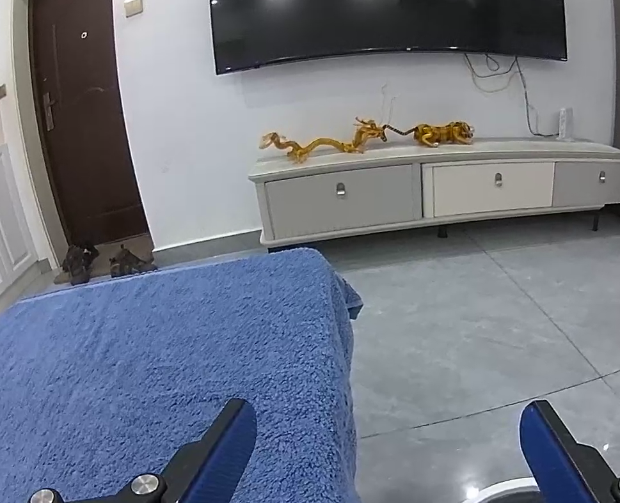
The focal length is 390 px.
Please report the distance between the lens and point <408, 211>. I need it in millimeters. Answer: roughly 1482 mm
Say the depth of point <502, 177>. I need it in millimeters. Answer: roughly 1421 mm
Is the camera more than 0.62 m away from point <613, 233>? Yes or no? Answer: yes
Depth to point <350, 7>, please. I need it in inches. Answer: roughly 53.6 in
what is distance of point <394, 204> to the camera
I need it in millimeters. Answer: roughly 1471 mm
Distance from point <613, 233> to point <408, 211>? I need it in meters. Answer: roughly 1.026 m
